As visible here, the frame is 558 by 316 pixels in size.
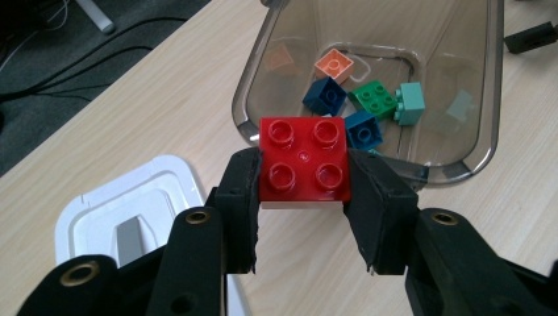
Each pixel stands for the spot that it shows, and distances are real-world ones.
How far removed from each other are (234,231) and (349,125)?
23.1cm

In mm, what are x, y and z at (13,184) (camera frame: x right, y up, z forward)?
(-339, -34, 362)

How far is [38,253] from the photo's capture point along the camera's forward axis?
1.043ft

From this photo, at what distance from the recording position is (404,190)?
76mm

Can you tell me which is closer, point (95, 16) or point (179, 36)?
point (179, 36)

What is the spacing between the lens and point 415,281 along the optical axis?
0.232 feet

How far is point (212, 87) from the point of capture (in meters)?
0.376

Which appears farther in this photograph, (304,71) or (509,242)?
(304,71)

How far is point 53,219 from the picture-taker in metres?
0.333

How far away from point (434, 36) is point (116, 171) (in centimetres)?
39.8

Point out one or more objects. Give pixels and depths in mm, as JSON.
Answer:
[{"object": "red brick", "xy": [303, 159], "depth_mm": 109}]

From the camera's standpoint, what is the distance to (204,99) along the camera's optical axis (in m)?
0.370

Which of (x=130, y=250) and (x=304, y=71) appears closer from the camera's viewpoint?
(x=130, y=250)

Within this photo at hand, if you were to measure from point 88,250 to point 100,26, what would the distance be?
1.492 m

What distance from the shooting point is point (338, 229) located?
0.279 meters

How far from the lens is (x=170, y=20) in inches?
54.87

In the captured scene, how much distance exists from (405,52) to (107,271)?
382 millimetres

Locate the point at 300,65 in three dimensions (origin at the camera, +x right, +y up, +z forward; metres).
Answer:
(0.024, 0.103, 0.316)
